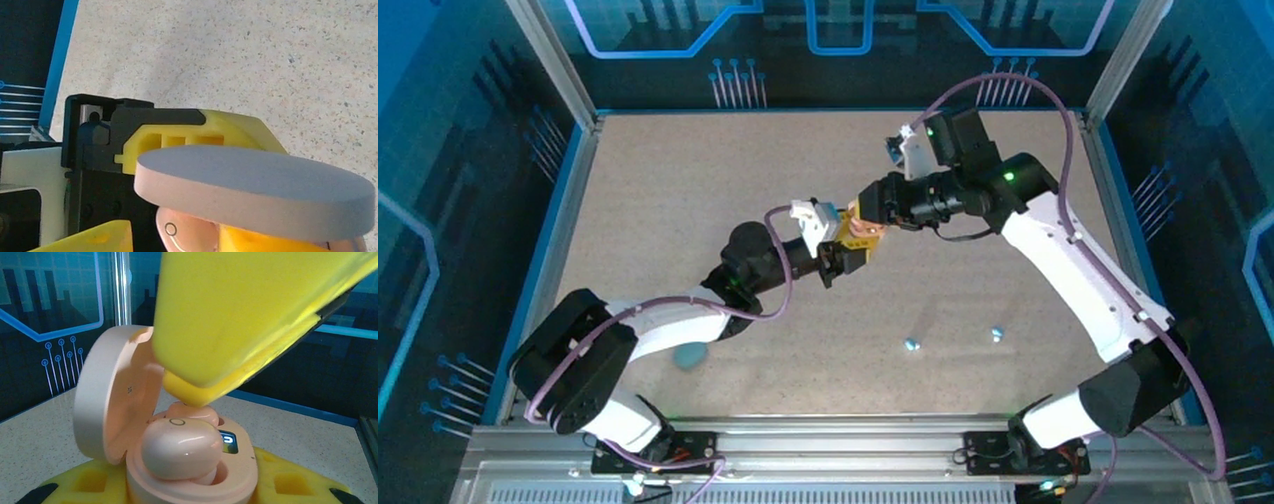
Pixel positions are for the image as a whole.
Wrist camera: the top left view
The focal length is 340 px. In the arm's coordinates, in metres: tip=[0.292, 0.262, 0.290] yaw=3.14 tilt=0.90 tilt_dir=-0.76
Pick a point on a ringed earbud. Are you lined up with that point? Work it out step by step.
Ringed earbud: at (186, 238)
Spot straight below the gripper: (187, 233)
Offset right in the image ~ -0.001 m
Offset up in the image ~ -0.002 m
Image right, in the arm's axes = (cos(yaw), sin(yaw)) = (cos(3.14), sin(3.14)) = (-1.000, 0.002)
Image up, in the arm's axes = (-sin(yaw), cos(yaw)) = (-0.002, -1.000)
Move = offset right * image right + offset up * image up = -0.001 * (-1.000, 0.002) + (-0.002) * (-0.002, -1.000) = (0.001, 0.002) m
New position = tip + move = (0.292, 0.262) + (0.001, 0.002) = (0.293, 0.264) m
Distance to move = sqrt(0.001**2 + 0.002**2) = 0.002 m
Lined up (within 0.02 m)? 0.002 < 0.02, so yes
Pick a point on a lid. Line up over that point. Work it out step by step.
Lid: at (256, 190)
Spot straight below the gripper: (187, 233)
Offset right in the image ~ 0.029 m
Offset up in the image ~ 0.015 m
Image right, in the arm's axes = (cos(yaw), sin(yaw)) = (cos(3.14), sin(3.14)) = (-1.000, 0.002)
Image up, in the arm's axes = (-sin(yaw), cos(yaw)) = (-0.002, -1.000)
Move = offset right * image right + offset up * image up = 0.029 * (-1.000, 0.002) + 0.015 * (-0.002, -1.000) = (-0.029, -0.015) m
New position = tip + move = (0.292, 0.262) + (-0.029, -0.015) = (0.263, 0.247) m
Distance to move = sqrt((-0.029)**2 + (-0.015)**2) = 0.033 m
Lined up to begin with (within 0.02 m)? 0.033 >= 0.02, so no
